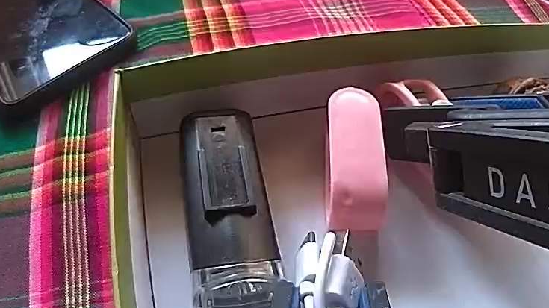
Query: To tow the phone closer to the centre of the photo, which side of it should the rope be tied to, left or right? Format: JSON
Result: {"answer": "right"}
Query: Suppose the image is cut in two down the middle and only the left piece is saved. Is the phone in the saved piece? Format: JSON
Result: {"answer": "yes"}
